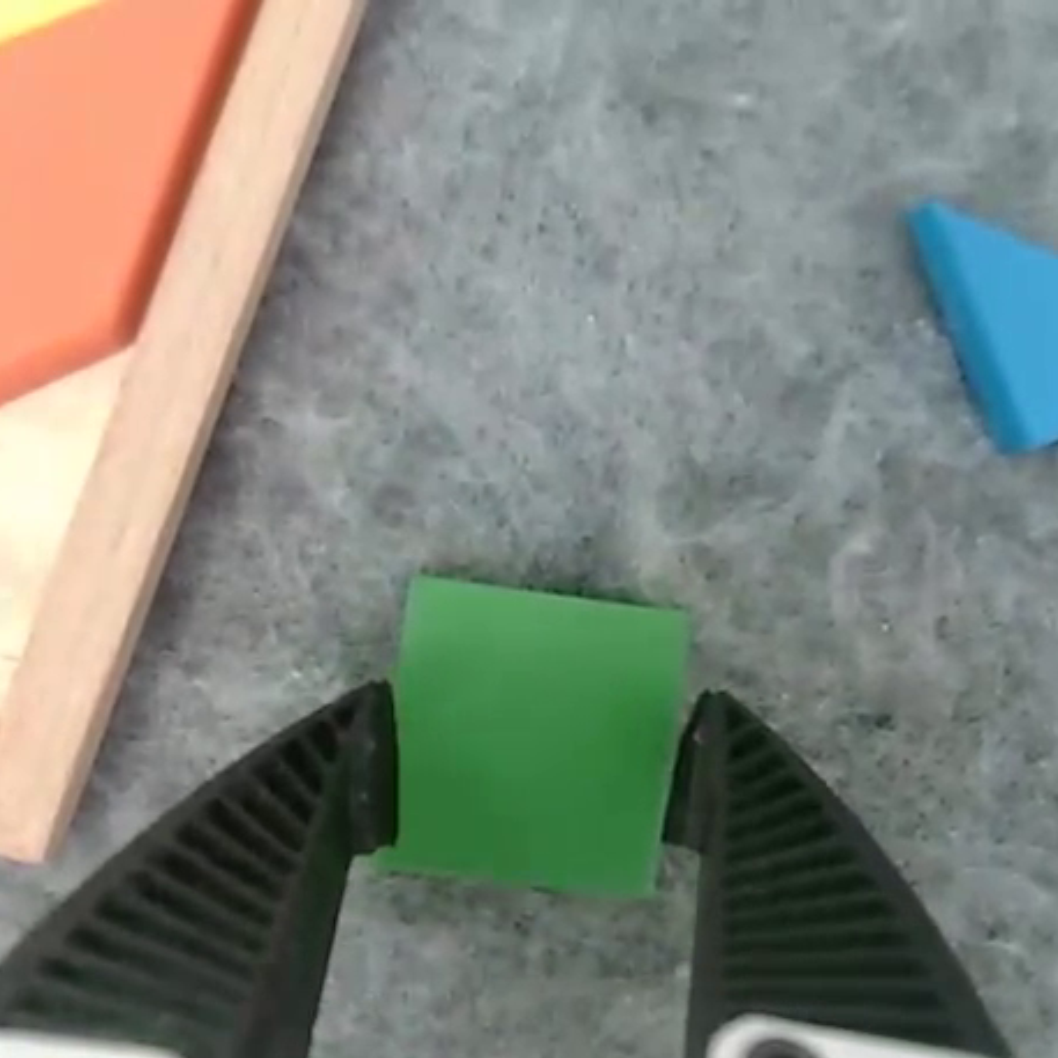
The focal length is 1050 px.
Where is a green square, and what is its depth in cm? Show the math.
Pixel: (535, 698)
Edges: (523, 885), (560, 596)
Size in the image = sqrt((560 - 523)^2 + (885 - 596)^2) = 291 px
Real size ≈ 3.6 cm
Depth = focal length * real size / size in the image = 1050 * 3.6 / 291 = 13.0 cm
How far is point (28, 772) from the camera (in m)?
0.128
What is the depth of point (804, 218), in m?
0.142
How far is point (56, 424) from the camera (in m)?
0.134
